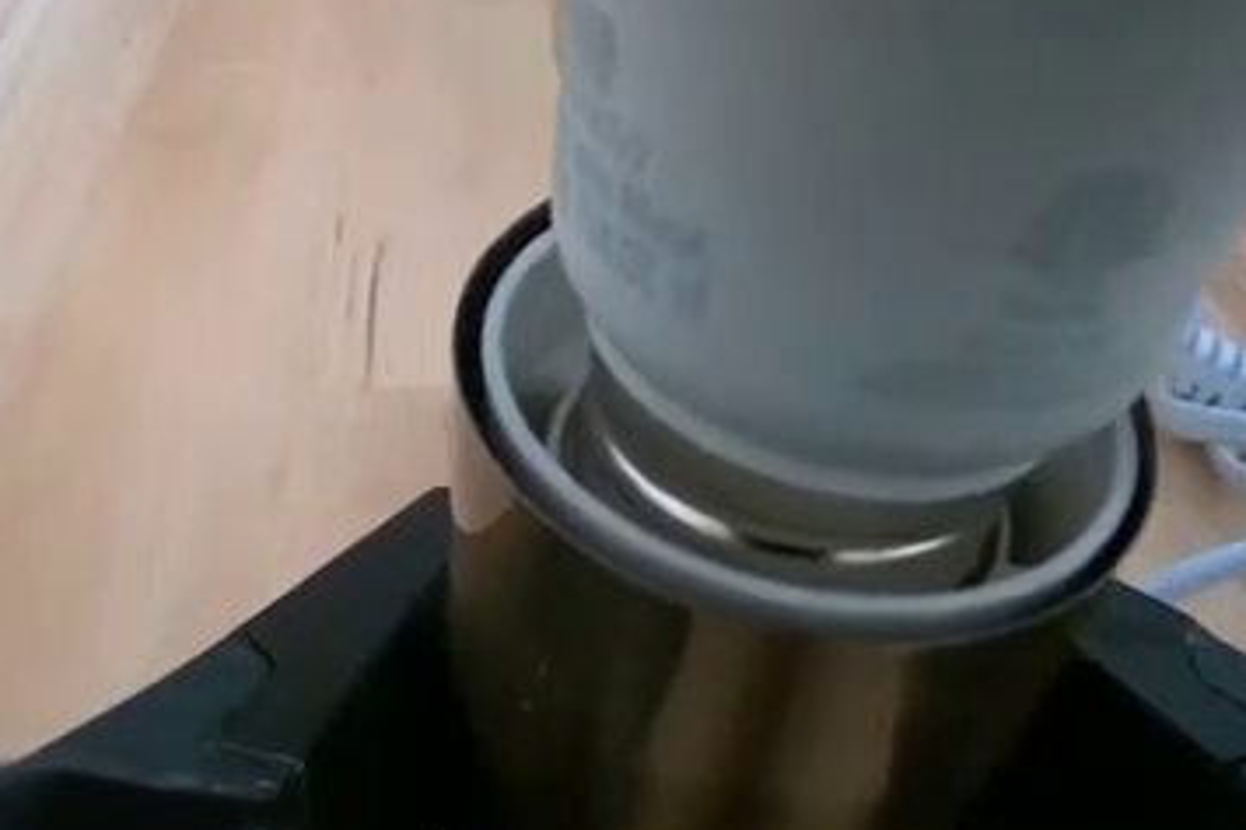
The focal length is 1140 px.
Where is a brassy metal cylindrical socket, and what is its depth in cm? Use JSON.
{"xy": [761, 663], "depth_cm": 6.2}
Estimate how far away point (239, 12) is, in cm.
27.2
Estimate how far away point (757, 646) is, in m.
0.061
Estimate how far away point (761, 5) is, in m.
0.046
